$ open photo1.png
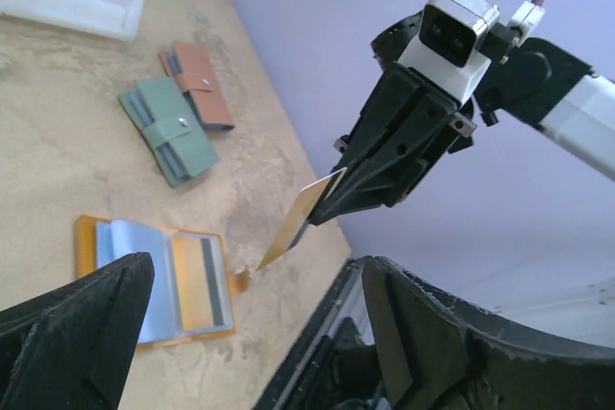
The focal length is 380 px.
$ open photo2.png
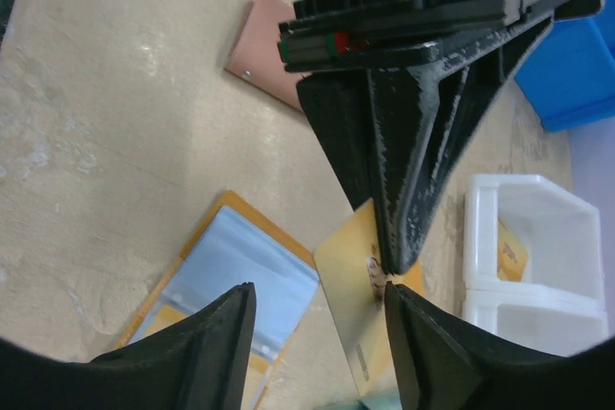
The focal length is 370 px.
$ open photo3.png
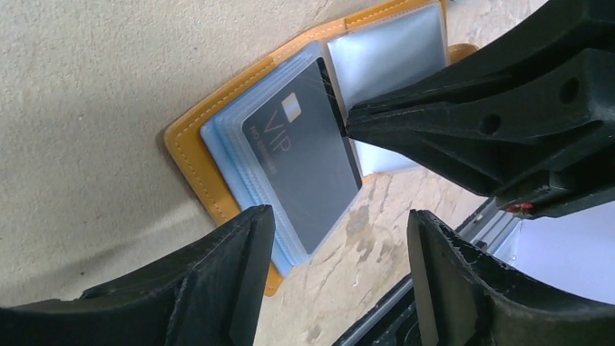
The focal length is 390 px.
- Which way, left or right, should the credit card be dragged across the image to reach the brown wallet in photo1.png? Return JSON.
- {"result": "left"}
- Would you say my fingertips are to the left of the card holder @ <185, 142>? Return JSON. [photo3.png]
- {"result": false}
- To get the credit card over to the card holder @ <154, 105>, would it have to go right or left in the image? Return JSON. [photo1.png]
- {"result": "left"}
